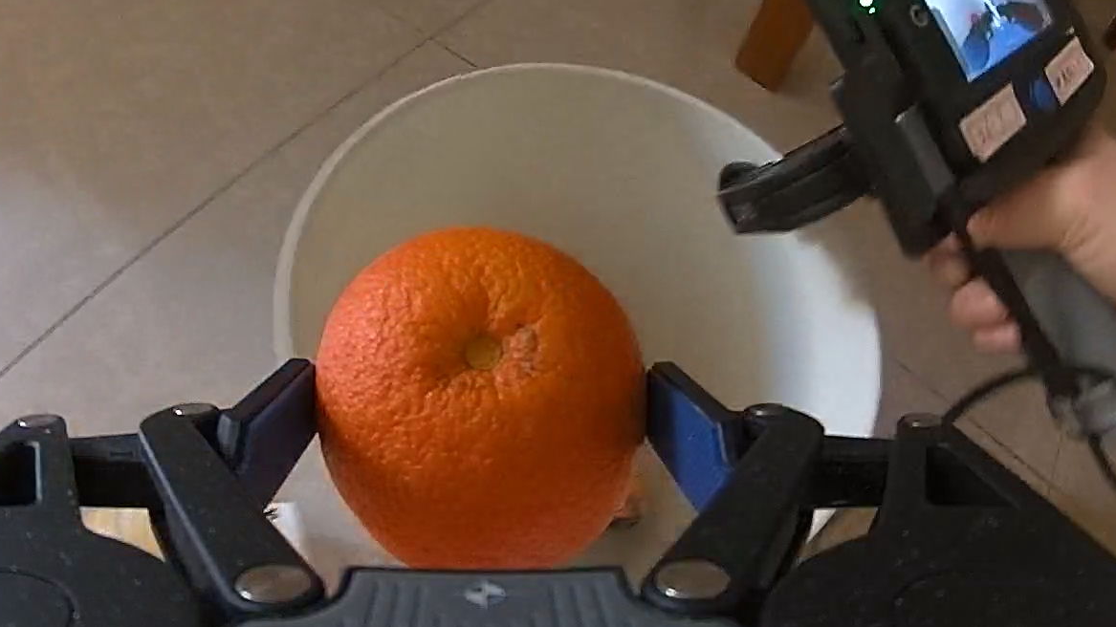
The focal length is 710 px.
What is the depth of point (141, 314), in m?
0.510
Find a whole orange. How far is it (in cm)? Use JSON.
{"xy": [478, 366], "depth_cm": 11.8}
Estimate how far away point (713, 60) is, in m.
0.745
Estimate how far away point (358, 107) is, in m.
0.649
